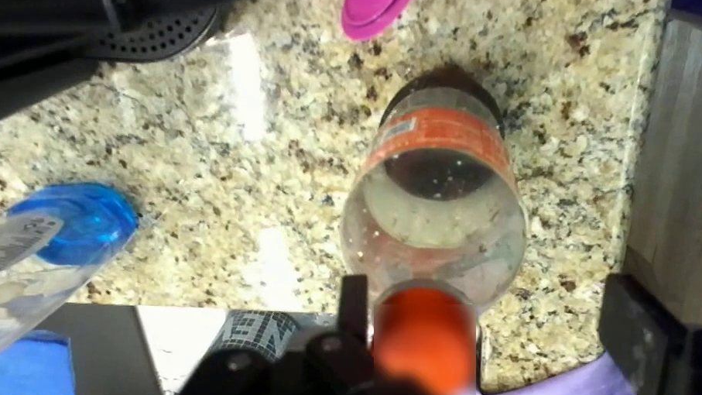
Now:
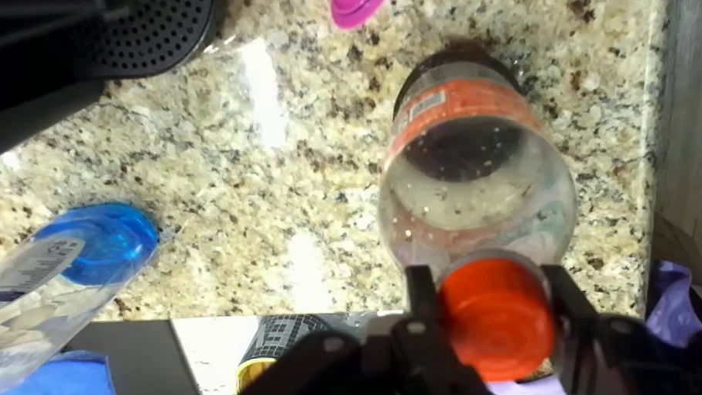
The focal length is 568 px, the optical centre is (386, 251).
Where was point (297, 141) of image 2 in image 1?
[289, 140]
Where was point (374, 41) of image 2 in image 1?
[376, 51]
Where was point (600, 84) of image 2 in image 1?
[588, 115]
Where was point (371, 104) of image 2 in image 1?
[366, 112]
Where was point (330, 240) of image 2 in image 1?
[312, 241]
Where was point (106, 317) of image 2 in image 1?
[75, 298]
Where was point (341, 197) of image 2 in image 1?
[328, 200]
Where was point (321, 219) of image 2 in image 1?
[305, 219]
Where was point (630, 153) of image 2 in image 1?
[610, 184]
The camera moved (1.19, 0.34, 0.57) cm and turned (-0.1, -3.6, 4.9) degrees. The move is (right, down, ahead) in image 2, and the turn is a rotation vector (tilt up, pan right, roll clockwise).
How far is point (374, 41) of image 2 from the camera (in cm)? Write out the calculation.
In image 1: (376, 51)
Lens distortion: small
Corrected for the turn = (376, 51) rotated by (0.1, 3.6, -4.9) degrees = (395, 50)
Parallax in x = 395 - 374 = 21 px
Pixels from centre = 395 - 386 = 9 px
Depth = (focal length * move right - pixels from centre * move ahead) / parallax = (568 * 1.19 - 9 * 0.57) / 21 = (675.92 - 5.13) / 21 = 670.79 / 21 = 31.9 cm
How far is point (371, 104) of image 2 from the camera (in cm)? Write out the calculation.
In image 1: (366, 112)
Lens distortion: small
Corrected for the turn = (366, 112) rotated by (0.1, 3.6, -4.9) degrees = (390, 112)
Parallax in x = 390 - 371 = 19 px
Pixels from centre = 390 - 386 = 4 px
Depth = (focal length * move right - pixels from centre * move ahead) / parallax = (568 * 1.19 - 4 * 0.57) / 19 = (675.92 - 2.28) / 19 = 673.64 / 19 = 35.5 cm
